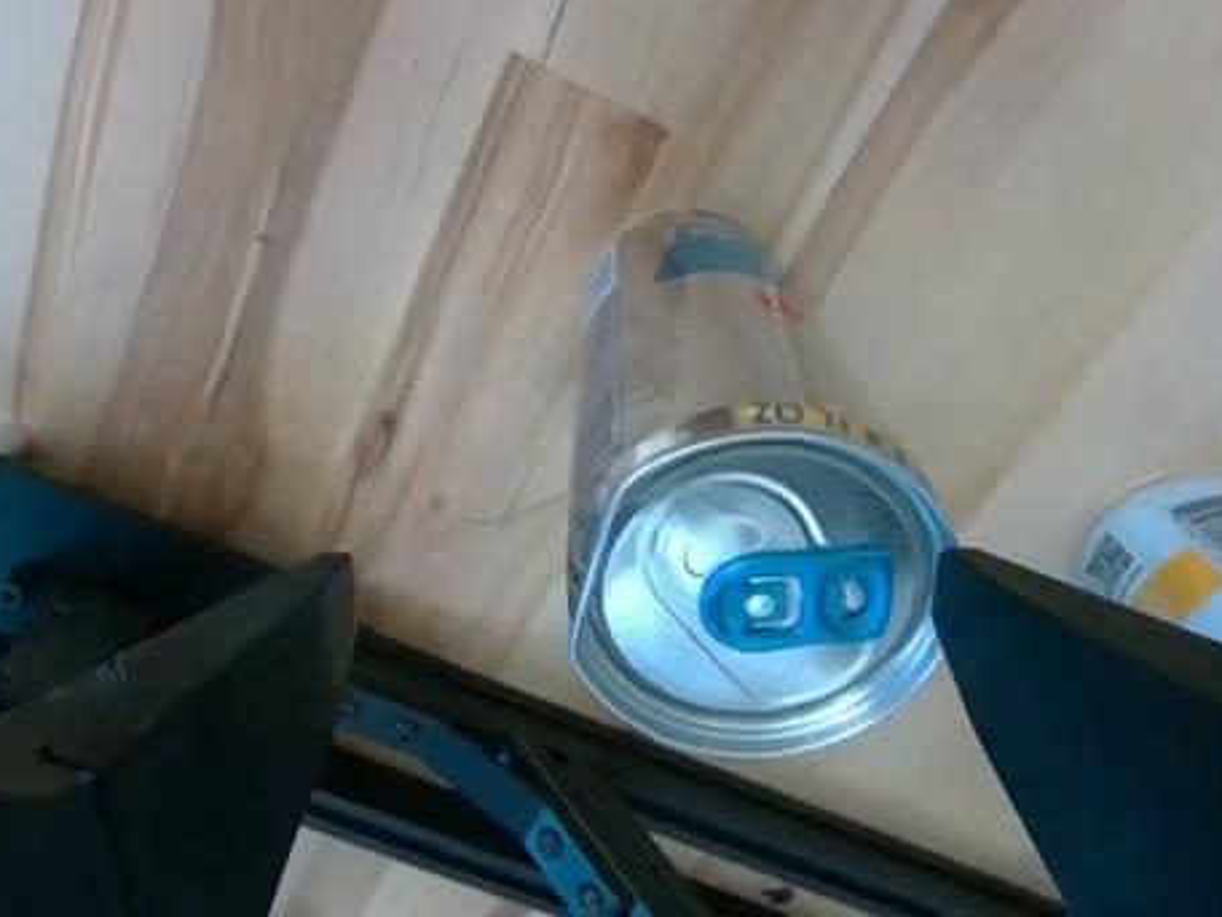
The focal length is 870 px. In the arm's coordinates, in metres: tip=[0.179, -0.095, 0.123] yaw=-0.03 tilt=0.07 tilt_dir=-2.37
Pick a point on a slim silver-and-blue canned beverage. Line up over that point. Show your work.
Slim silver-and-blue canned beverage: pixel (762, 537)
Where the gripper would land: (653, 575)
Error right in the image ≈ 0.014 m
Error up in the image ≈ 0.005 m
Image right, in the arm's axes = (cos(yaw), sin(yaw)) = (cos(-0.03), sin(-0.03)) = (1.000, -0.030)
Image up, in the arm's axes = (-sin(yaw), cos(yaw)) = (0.030, 1.000)
Move = error right * image right + error up * image up = 0.014 * (1.000, -0.030) + 0.005 * (0.030, 1.000) = (0.014, 0.005) m
Goal = tip + move = (0.179, -0.095) + (0.014, 0.005) = (0.193, -0.090) m
Distance to move = sqrt(0.014^2 + 0.005^2) = 0.015 m
Already lined up (within 0.02 m)? 0.015 < 0.02, so yes
